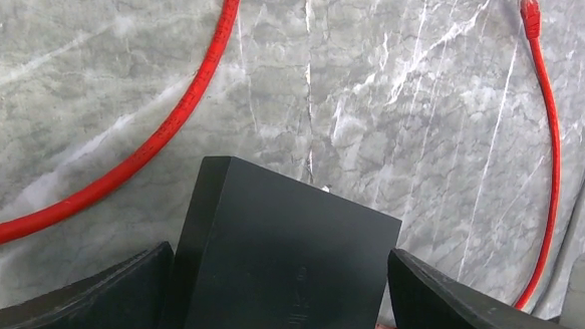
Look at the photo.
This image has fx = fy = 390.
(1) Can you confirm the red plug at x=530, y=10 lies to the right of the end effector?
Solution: Yes
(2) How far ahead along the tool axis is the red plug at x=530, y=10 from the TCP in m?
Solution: The red plug at x=530, y=10 is 0.219 m ahead.
